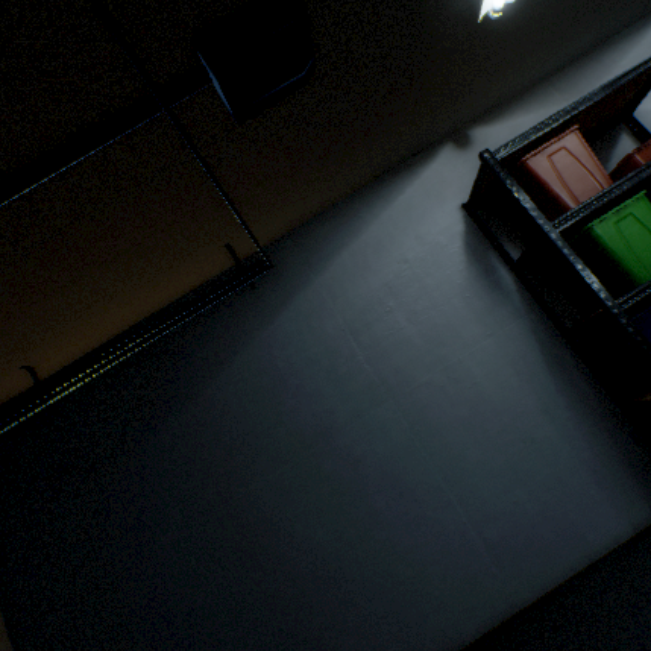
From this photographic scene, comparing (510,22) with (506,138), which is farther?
(506,138)

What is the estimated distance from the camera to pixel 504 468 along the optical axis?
2.68 meters

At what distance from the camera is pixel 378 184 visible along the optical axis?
3136mm

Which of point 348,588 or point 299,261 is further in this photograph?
point 299,261

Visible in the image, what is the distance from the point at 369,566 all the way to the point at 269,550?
1.81 ft

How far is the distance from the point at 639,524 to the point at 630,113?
240 cm

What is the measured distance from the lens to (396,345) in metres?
2.90

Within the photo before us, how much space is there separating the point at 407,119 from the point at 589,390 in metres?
1.84

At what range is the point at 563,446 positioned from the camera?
8.77 feet

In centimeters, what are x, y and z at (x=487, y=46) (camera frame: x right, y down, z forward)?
(86, -148, 250)

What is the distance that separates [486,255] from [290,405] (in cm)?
149

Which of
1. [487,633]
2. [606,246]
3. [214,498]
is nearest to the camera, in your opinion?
[606,246]

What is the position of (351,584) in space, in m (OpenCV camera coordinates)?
(0.14, 1.38, 2.65)

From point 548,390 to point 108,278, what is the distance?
2467 mm

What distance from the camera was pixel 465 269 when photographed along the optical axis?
2.95 m

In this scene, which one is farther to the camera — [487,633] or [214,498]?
[214,498]

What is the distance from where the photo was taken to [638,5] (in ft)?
9.77

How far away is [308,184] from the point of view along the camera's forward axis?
2753mm

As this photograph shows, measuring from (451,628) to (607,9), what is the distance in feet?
11.9

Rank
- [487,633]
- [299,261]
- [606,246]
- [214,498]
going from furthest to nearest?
[299,261] → [214,498] → [487,633] → [606,246]

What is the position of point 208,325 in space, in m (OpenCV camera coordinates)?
(-0.74, 0.00, 3.06)

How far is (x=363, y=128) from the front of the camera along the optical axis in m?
2.55

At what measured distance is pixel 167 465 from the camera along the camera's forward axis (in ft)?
9.52
